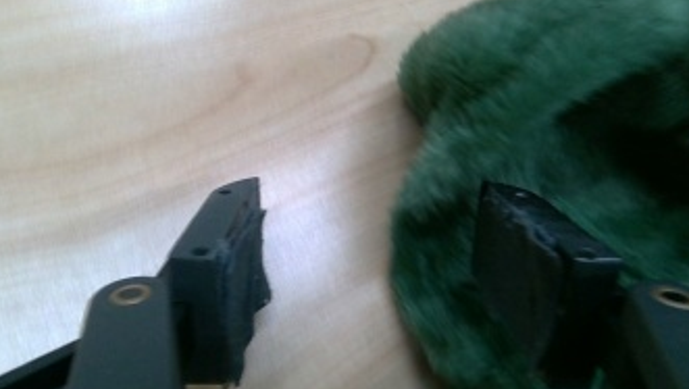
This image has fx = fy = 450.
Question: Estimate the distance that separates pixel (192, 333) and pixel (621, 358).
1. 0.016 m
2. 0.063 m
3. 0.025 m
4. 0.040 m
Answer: 2.

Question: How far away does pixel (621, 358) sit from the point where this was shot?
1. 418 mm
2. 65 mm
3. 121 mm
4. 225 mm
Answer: 2.

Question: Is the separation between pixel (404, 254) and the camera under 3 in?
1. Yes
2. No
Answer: 2.

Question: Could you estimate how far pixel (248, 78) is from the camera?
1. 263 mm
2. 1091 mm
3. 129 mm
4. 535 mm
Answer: 3.

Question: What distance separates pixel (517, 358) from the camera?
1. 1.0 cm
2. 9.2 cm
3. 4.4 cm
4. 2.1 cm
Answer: 2.

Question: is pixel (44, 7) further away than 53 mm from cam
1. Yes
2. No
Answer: 1.

